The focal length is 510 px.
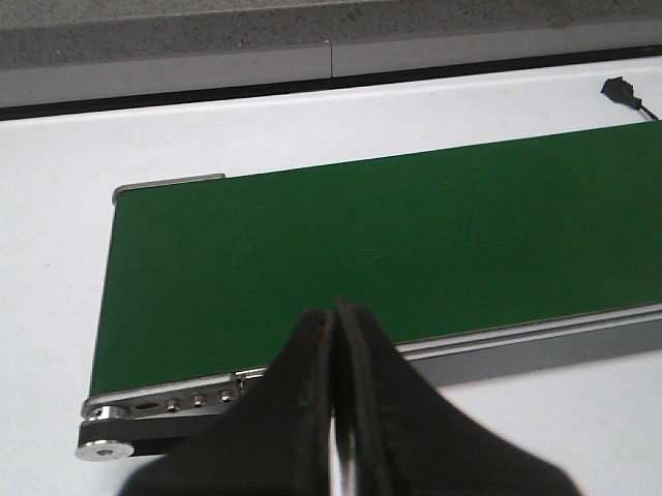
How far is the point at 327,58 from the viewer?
0.519 metres

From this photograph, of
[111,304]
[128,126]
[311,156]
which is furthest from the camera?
[128,126]

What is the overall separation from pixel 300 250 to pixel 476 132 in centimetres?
25.5

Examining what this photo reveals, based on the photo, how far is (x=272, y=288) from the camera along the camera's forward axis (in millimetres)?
309

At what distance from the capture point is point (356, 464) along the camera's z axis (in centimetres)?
8.2

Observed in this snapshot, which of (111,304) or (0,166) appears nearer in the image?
(111,304)

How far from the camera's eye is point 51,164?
0.479 m

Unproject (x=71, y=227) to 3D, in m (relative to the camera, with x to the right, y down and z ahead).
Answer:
(-0.219, 0.002, 0.430)

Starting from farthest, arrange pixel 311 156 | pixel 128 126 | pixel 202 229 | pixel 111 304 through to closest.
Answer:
pixel 128 126 > pixel 311 156 > pixel 202 229 > pixel 111 304

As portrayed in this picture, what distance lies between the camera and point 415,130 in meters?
0.498

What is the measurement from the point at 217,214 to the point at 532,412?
0.798 feet

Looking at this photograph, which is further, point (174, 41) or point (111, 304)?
point (174, 41)

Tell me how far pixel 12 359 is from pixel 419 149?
0.369 meters

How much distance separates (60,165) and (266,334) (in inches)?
12.23

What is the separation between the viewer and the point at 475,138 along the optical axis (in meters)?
0.489

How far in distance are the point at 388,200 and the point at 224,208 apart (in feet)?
0.372

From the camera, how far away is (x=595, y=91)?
53.0 cm

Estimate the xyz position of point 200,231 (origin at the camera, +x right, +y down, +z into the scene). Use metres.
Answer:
(-0.088, 0.005, 0.339)

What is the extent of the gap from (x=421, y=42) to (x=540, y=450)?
15.16 inches

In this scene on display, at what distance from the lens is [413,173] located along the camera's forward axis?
14.50 inches

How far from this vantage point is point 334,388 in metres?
0.103

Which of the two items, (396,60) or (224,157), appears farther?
(396,60)

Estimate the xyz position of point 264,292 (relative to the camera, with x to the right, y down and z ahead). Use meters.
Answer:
(-0.041, 0.041, 0.307)
